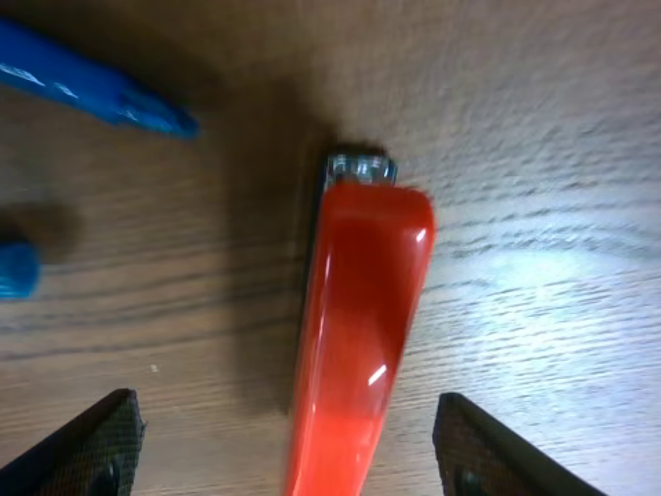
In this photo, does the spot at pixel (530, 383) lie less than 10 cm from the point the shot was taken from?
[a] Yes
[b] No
b
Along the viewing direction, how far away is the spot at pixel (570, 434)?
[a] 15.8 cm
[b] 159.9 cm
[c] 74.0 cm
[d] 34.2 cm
a
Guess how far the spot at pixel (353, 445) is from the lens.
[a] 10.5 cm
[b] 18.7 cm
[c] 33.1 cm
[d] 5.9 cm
a
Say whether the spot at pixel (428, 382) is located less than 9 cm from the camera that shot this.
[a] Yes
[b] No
b
